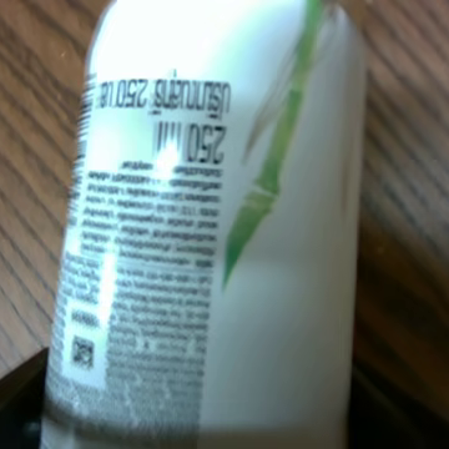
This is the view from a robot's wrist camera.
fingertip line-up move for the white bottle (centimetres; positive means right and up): 0.2, 2.8
